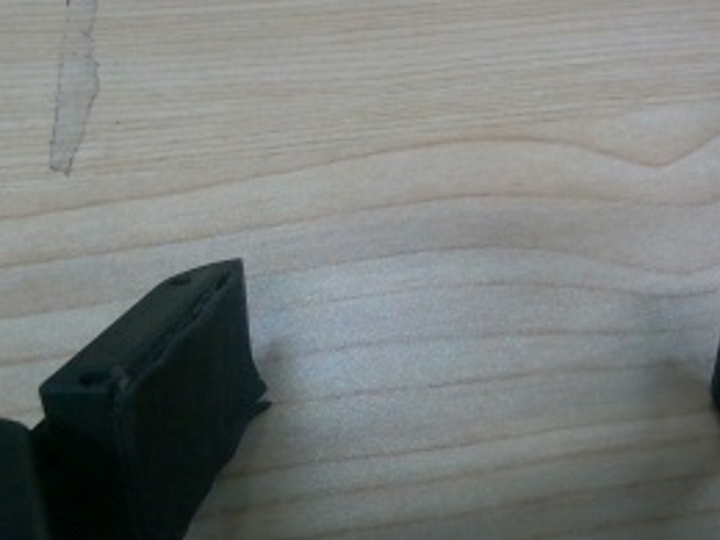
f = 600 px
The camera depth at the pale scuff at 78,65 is 144 mm.
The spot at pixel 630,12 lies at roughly 139 mm from the camera.
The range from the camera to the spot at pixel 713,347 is 100 mm.
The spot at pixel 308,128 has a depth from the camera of 130 mm.
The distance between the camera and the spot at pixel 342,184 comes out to 122 mm.
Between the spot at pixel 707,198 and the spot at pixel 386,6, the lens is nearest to the spot at pixel 707,198.
